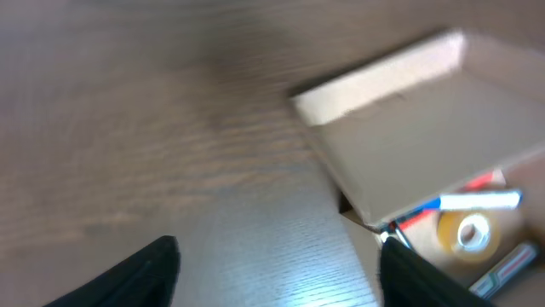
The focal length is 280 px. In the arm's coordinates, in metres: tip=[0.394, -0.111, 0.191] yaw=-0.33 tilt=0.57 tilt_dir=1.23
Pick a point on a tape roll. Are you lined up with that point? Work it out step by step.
Tape roll: at (468, 231)
Where the gripper would land: (272, 206)
Error right in the picture: about 0.205 m
Error up in the picture: about -0.024 m
Picture right, in the arm's axes = (cos(yaw), sin(yaw)) = (cos(-0.33), sin(-0.33)) = (0.946, -0.324)
Picture up, in the arm's axes = (-sin(yaw), cos(yaw)) = (0.324, 0.946)
Move = error right * picture right + error up * picture up = 0.205 * (0.946, -0.324) + (-0.024) * (0.324, 0.946) = (0.186, -0.089) m
Target = tip + move = (0.394, -0.111) + (0.186, -0.089) = (0.580, -0.200) m
Length of the move = sqrt(0.186^2 + (-0.089)^2) = 0.206 m
Lined up (within 0.02 m)? 0.206 >= 0.02, so no
